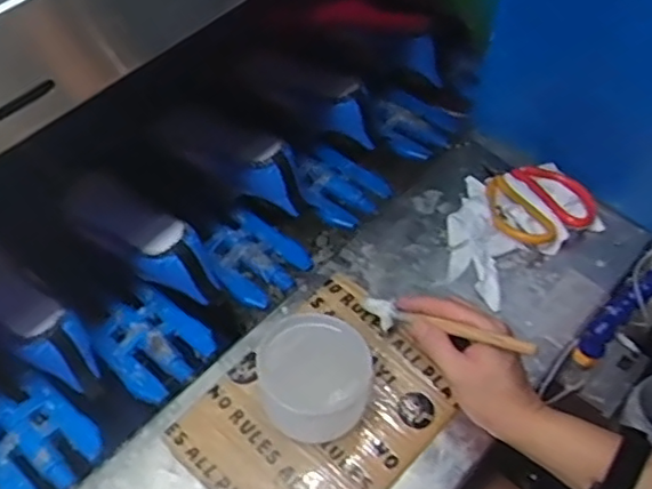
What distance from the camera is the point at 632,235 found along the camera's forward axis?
747mm

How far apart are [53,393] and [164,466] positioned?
0.529 ft

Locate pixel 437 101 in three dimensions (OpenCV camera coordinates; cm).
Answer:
(15.3, -19.6, 94.7)

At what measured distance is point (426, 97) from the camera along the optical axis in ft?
3.089

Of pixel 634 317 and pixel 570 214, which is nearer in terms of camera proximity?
pixel 634 317

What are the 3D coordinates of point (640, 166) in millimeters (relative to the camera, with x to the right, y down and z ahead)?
(404, -101, 893)

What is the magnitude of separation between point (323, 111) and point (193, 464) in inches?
17.60

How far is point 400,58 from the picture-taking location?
986 mm

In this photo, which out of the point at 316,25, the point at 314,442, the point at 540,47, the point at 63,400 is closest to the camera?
the point at 314,442

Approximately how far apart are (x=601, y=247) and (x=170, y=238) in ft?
1.486

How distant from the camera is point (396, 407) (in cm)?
62.6

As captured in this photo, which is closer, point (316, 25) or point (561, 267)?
point (561, 267)

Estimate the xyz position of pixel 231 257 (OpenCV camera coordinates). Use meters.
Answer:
(-0.106, 0.015, 0.779)

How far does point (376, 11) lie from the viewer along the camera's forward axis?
3.173ft

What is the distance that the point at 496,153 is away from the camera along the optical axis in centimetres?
82.1

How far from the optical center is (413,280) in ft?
2.351

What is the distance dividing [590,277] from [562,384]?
0.116 m

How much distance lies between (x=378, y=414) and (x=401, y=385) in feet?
0.118

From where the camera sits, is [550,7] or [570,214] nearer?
[550,7]

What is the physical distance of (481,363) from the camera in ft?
1.909

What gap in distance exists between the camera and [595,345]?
2.122ft

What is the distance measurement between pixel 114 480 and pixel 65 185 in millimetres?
505

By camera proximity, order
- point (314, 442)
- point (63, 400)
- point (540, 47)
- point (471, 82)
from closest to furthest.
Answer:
point (314, 442) → point (63, 400) → point (540, 47) → point (471, 82)
